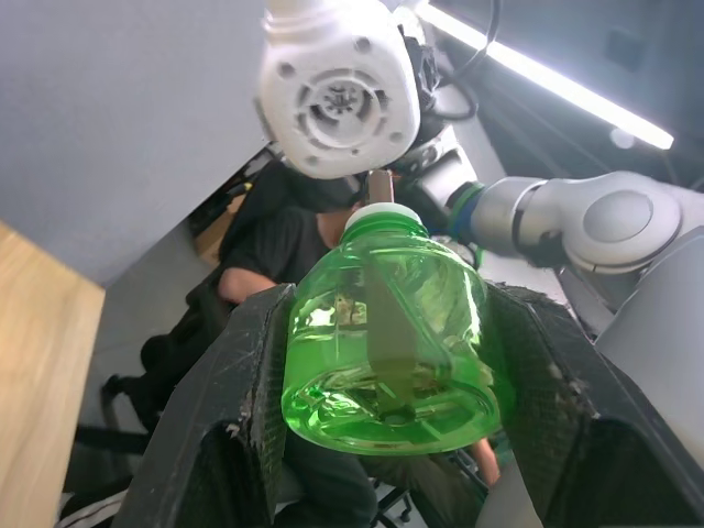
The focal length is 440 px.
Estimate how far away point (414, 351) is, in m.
0.072
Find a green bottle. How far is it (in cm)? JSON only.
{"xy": [394, 367], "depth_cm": 7.3}
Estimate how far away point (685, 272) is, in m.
0.228
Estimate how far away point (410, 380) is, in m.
0.075
